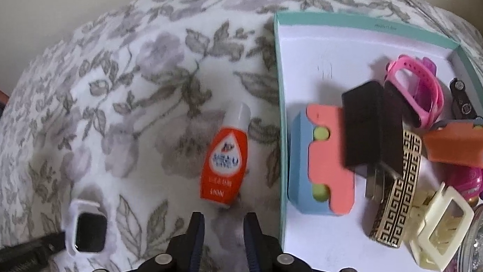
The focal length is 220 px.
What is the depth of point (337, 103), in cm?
14.2
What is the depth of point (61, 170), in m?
0.210
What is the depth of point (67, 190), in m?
0.197
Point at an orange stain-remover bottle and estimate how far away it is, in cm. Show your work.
Location: (224, 167)
Endpoints: (209, 147), (247, 157)
Span in pixels = √((247 − 209)² + (157 − 147)²) = 39 px
True span ≈ 2.6 cm
Depth = focal length × true span ÷ span in pixels = 220 × 2.6 ÷ 39 = 14.7 cm
